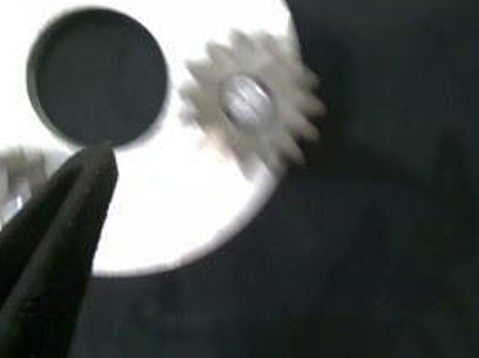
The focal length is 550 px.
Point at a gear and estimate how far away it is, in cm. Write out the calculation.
Position in the image: (253, 99)
Opposite edges: (208, 56), (305, 138)
Size in pixels = sqrt((305 - 208)^2 + (138 - 56)^2) = 127 px
Real size ≈ 3.9 cm
Depth = focal length * real size / size in pixels = 550 * 3.9 / 127 = 16.9 cm
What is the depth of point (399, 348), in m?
0.215
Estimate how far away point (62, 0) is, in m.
0.181
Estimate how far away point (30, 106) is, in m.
0.189
